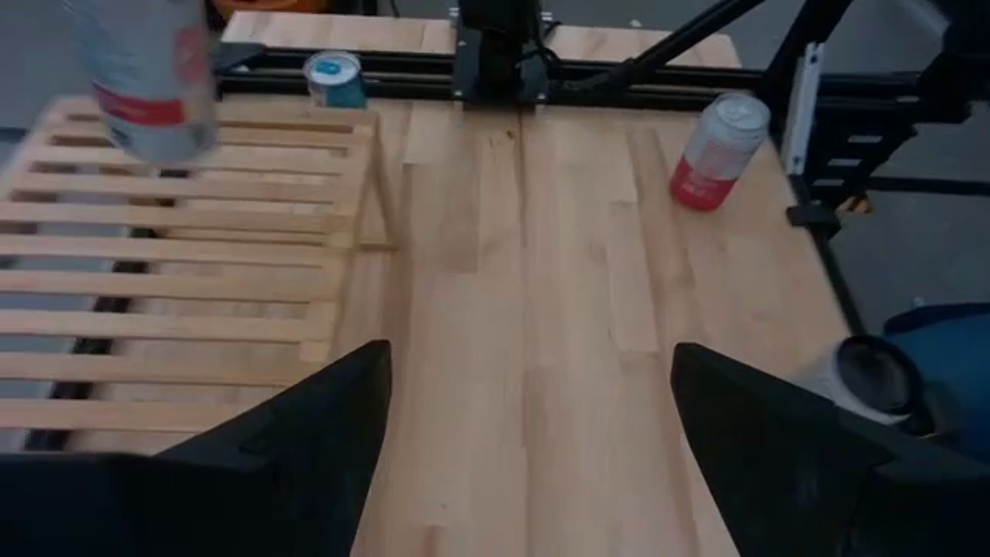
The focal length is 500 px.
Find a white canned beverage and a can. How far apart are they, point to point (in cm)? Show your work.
White canned beverage: at (143, 37), depth: about 23.4 cm
Can: at (733, 123), depth: about 48.5 cm
Difference in the image plane: about 39.9 cm
Depth difference = 48.5 - 23.4 = 25.1 cm
Distance = sqrt(difference in the image plane^2 + depth difference^2) = sqrt(39.9^2 + 25.1^2) = 47.1 cm
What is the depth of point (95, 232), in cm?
33.3
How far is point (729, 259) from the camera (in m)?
0.55
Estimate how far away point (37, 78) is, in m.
1.86
